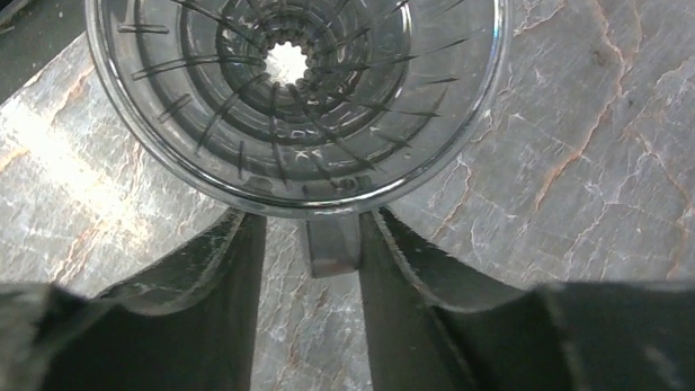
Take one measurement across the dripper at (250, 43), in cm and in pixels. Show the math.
Physical span ≈ 10.6 cm
Edge pixels: (89, 43), (504, 43)
Span in the image = 504 - 89 = 415 px
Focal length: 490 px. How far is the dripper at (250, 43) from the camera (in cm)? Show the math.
Distance = focal length · physical span / span in the image = 490 · 10.6 / 415 = 12.5 cm
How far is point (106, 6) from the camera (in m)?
0.120
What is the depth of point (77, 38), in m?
0.188
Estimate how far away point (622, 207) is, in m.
0.219
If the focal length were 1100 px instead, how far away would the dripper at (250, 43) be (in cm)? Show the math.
Distance = focal length · physical span / span in the image = 1100 · 10.6 / 415 = 28.1 cm
